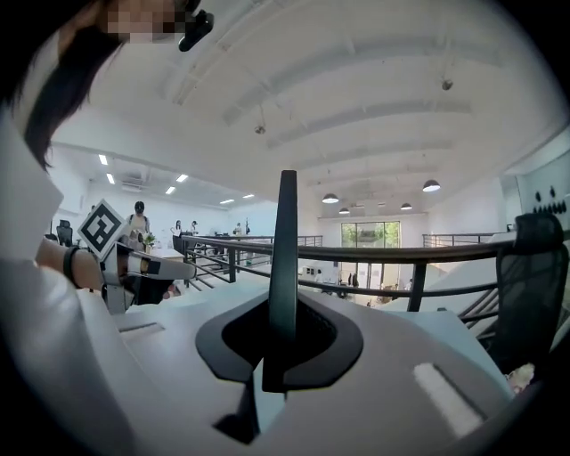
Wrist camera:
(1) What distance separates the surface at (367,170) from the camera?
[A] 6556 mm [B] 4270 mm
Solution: B
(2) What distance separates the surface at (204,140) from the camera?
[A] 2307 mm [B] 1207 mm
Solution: A
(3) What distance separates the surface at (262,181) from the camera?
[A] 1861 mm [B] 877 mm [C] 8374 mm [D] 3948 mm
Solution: D
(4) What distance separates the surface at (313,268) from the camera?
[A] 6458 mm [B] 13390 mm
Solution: A
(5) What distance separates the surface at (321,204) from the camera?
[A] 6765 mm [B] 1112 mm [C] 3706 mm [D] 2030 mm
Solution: A
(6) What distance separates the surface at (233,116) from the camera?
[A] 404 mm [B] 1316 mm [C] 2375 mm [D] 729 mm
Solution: C
